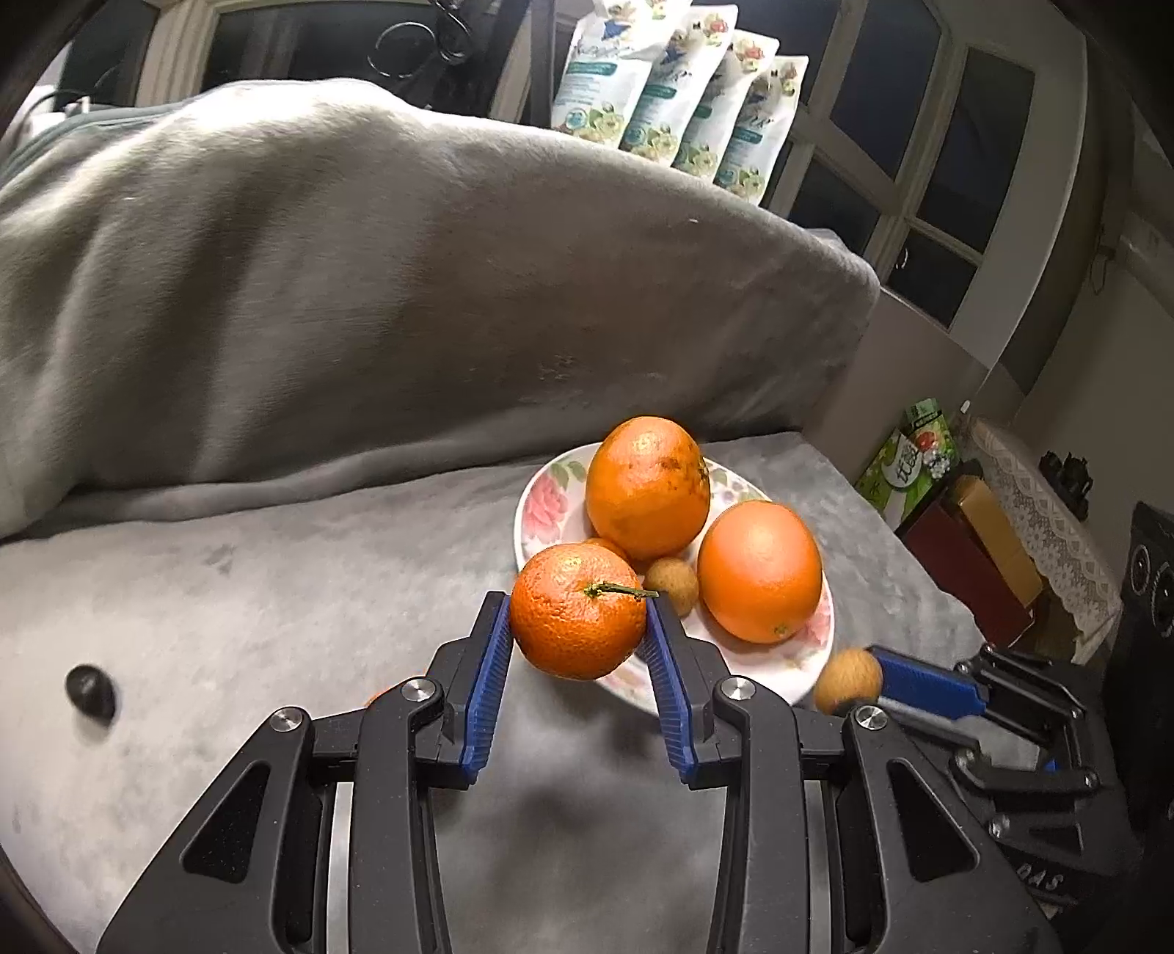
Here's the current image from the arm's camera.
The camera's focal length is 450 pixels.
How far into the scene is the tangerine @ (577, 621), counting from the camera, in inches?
Its depth is about 4.0 inches.
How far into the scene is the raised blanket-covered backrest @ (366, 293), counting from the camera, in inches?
Its depth is about 6.5 inches.
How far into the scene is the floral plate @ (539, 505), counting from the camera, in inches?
Its depth is about 8.7 inches.
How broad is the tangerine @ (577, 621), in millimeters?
My estimate is 34 millimeters.
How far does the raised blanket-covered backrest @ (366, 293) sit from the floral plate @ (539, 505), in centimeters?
About 13.0 centimeters, straight-line.
